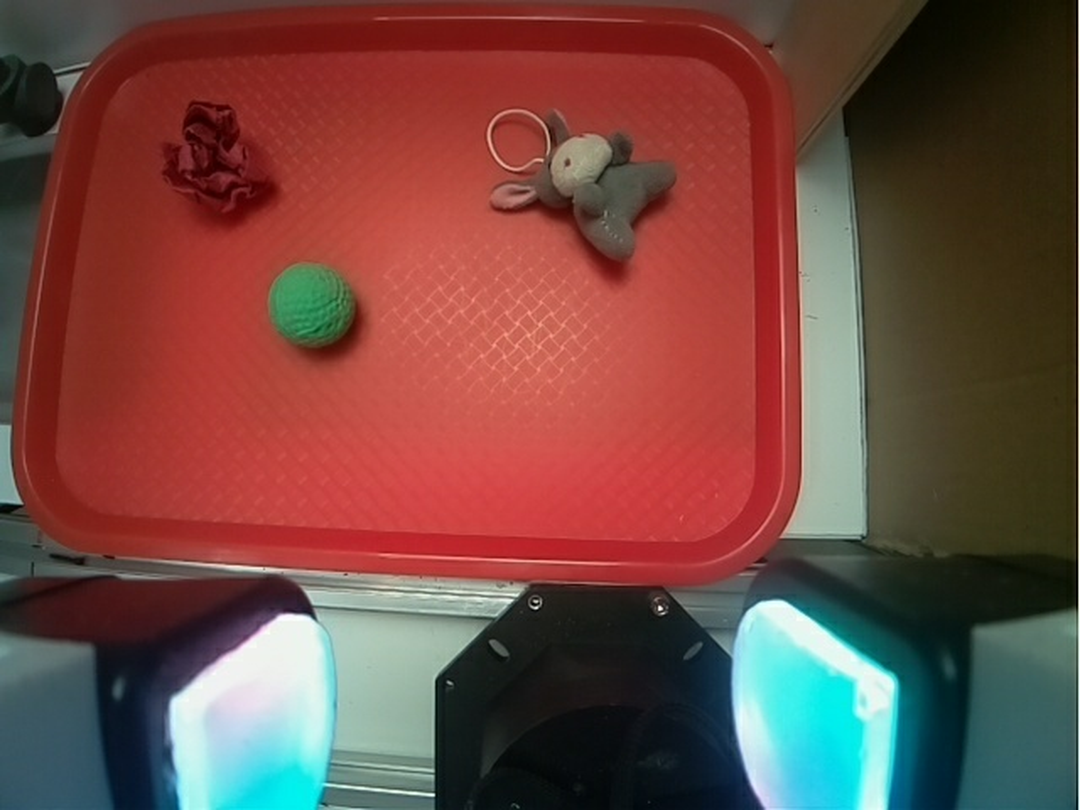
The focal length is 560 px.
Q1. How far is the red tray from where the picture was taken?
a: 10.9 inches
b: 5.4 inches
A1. a

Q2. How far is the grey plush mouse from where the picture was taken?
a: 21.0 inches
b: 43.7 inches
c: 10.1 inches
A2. c

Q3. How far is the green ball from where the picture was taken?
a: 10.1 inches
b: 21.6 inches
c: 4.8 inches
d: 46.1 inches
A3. a

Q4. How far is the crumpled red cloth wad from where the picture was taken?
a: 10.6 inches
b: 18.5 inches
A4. a

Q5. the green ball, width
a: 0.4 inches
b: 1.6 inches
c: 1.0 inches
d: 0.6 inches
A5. b

